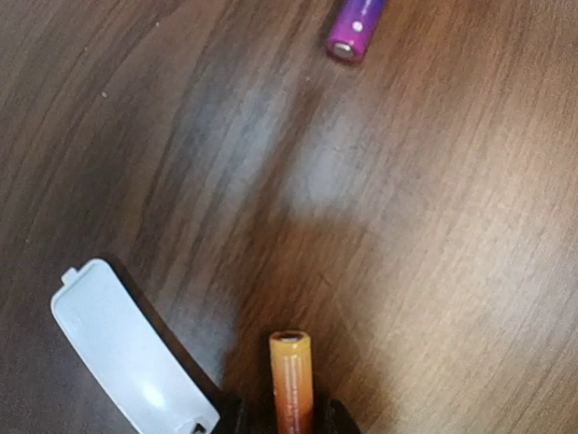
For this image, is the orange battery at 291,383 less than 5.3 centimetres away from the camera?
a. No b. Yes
a
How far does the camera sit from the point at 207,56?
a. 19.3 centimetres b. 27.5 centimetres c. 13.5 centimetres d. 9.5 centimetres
d
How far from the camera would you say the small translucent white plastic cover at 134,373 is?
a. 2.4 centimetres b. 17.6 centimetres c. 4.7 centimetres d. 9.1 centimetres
d
